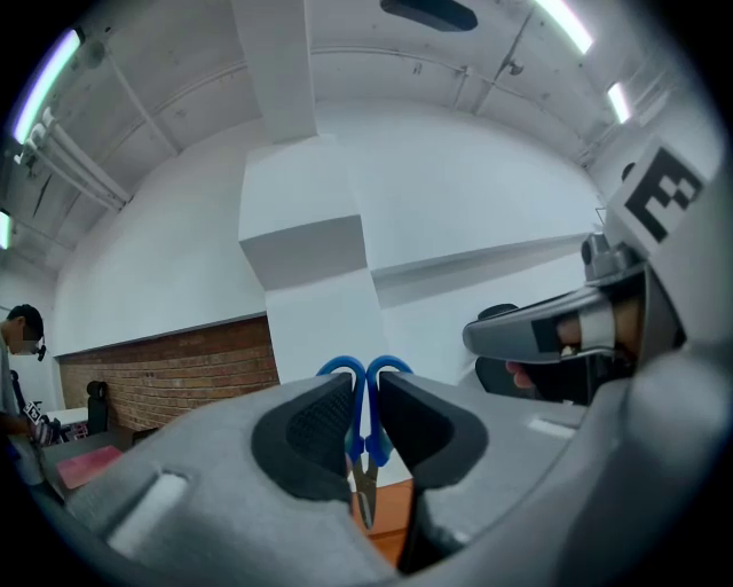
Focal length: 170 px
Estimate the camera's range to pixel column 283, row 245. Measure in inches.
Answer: Its depth is about 20.8 inches.
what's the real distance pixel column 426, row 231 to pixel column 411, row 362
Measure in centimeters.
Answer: I'd say 61.8 centimeters.
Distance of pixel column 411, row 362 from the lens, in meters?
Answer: 0.767 meters from the camera.
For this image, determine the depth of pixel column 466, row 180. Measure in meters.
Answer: Estimated at 0.860 meters.
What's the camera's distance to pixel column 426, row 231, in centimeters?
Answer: Pixel column 426, row 231 sits about 74.1 centimeters away.
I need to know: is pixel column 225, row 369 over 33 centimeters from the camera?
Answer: Yes
